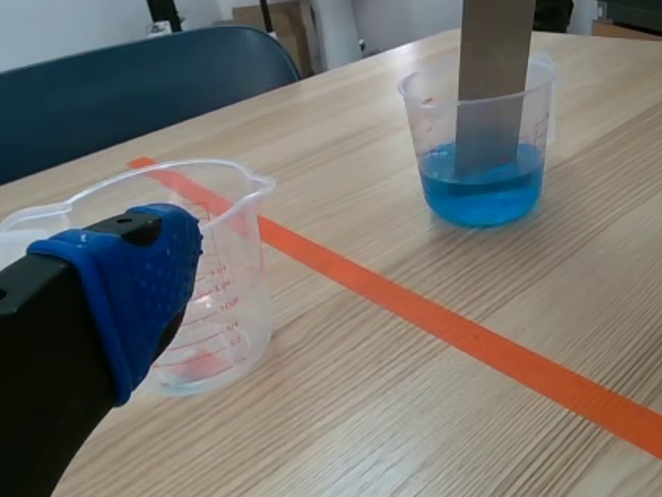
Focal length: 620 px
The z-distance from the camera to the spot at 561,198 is 40.1 centimeters.
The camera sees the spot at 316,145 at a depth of 55.7 centimeters.
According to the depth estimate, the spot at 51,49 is 227.7 centimeters from the camera.
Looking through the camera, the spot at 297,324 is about 33.1 centimeters away.
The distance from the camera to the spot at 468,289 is 33.0 centimeters.
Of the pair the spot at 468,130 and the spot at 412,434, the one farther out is the spot at 468,130.
